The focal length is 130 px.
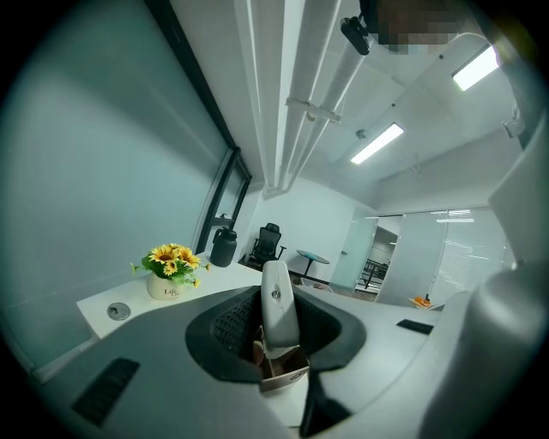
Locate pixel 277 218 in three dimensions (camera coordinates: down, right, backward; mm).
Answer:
(-81, 101, -3241)

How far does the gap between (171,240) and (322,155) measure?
143.98 inches

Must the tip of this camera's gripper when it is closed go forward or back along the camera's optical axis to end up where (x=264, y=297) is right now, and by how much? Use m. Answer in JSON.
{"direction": "back", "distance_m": 0.026}

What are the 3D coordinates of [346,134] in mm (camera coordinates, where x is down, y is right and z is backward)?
(-1761, 1462, -2131)

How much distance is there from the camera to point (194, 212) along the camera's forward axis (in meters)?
1.156

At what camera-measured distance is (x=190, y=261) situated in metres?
0.381

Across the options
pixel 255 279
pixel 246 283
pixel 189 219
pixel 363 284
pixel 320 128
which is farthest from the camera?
pixel 363 284

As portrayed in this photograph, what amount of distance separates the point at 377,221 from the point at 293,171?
305.2 cm

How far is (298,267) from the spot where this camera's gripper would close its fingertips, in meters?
3.327

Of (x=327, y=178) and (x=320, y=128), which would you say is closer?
(x=320, y=128)

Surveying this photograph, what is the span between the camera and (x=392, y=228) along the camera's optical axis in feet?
10.266

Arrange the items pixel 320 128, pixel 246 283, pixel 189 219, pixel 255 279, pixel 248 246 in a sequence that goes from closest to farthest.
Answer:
pixel 246 283
pixel 255 279
pixel 320 128
pixel 189 219
pixel 248 246

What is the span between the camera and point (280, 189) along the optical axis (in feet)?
10.756

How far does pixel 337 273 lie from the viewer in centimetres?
315.9

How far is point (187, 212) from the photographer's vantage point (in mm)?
1048

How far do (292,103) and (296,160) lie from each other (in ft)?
8.617

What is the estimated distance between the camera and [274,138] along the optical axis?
1346 millimetres

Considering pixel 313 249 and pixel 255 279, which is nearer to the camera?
pixel 255 279

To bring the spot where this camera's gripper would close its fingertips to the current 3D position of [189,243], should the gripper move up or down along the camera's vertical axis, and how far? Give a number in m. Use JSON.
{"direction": "down", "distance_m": 0.172}

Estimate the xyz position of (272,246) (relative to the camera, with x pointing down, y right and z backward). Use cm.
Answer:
(57.0, -2.5, -291.3)

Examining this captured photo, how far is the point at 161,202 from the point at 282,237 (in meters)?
2.731

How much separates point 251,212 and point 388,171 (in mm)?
3517

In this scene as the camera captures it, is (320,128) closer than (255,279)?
No

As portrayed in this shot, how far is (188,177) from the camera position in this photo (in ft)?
2.974

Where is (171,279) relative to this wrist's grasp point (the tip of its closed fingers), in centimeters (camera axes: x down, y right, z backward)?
(12.0, -31.5, -20.3)

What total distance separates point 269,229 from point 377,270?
3687 mm

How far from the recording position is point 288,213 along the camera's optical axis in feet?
10.657
